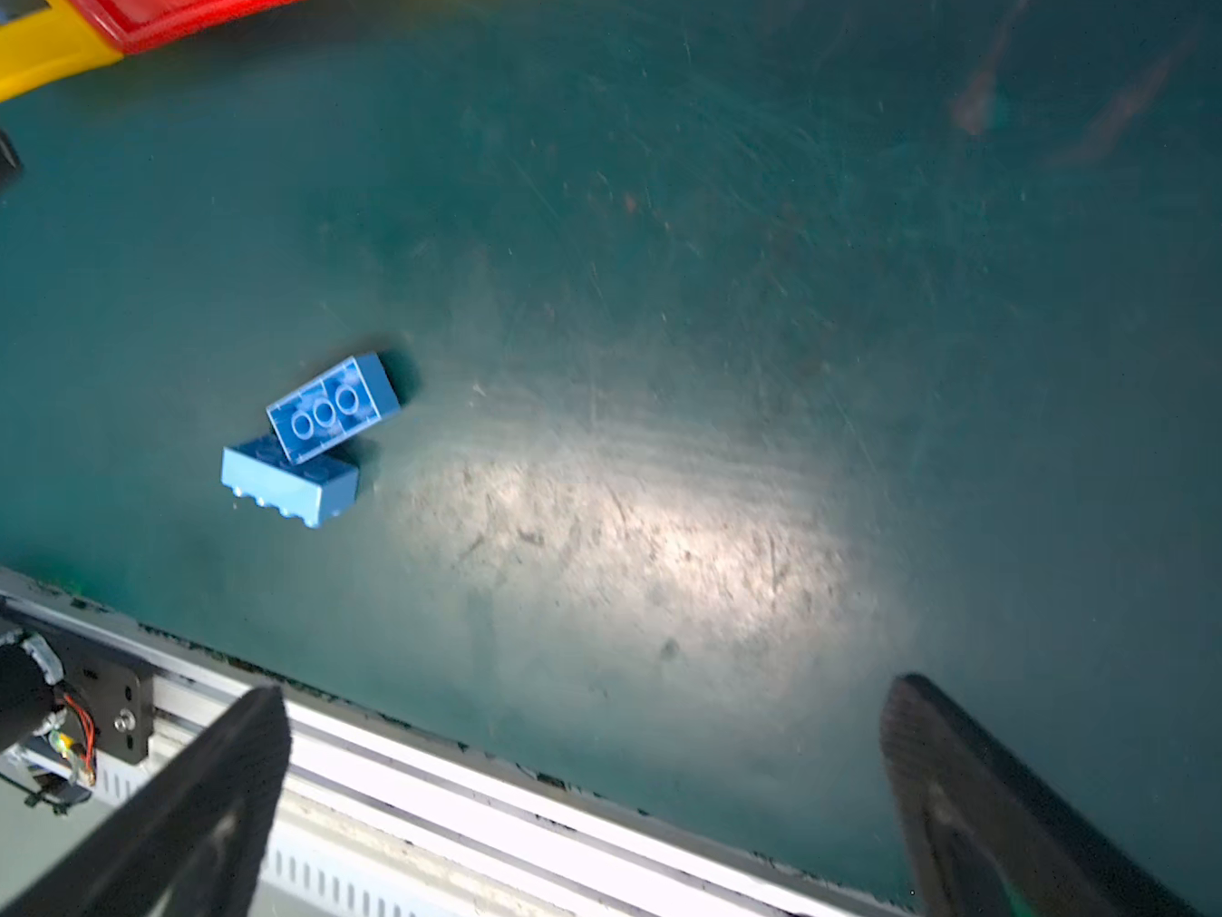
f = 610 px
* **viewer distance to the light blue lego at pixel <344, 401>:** 12in.
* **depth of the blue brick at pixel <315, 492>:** 12in.
